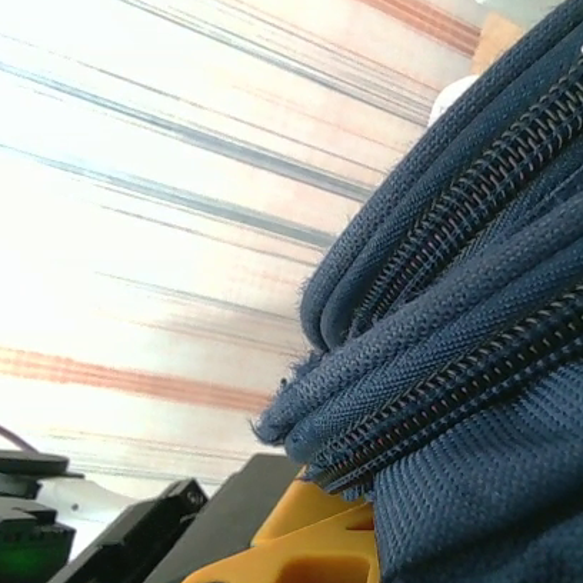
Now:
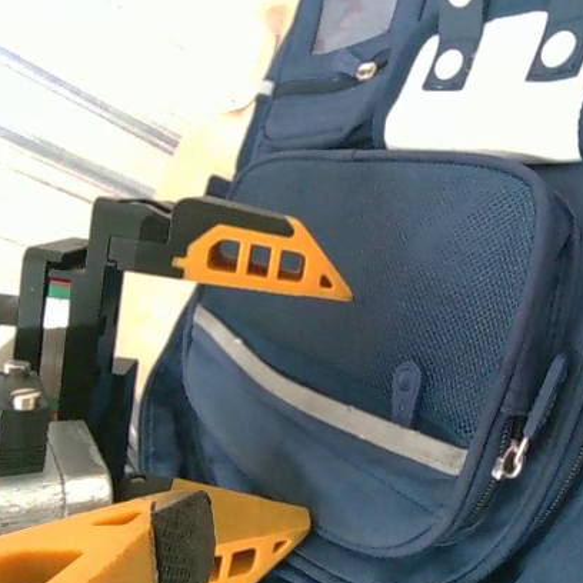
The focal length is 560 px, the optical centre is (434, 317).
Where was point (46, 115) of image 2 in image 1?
[315, 208]
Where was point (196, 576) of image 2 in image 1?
on the gripper
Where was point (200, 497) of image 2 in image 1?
on the gripper
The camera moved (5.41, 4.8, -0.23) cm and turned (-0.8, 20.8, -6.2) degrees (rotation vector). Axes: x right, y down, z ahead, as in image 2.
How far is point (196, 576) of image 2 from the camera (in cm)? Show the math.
In image 1: it moves with the camera, so can't triangulate
Depth ≈ 9.0 cm
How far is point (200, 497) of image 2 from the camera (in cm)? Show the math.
In image 1: it moves with the camera, so can't triangulate
Depth ≈ 9.2 cm
